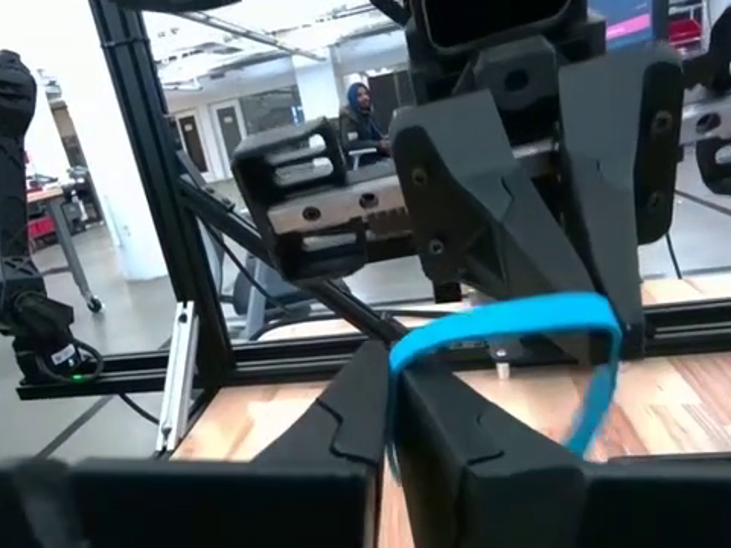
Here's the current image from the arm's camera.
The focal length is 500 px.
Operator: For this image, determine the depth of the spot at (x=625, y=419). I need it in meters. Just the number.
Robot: 0.395
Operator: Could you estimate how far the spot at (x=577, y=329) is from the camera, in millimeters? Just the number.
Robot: 88
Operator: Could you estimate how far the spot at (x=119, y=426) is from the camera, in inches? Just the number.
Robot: 82.2
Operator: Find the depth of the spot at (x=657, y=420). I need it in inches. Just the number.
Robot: 15.3
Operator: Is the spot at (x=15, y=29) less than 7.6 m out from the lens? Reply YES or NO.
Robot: YES.
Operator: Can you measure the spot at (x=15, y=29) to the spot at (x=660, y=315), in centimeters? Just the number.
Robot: 522.7
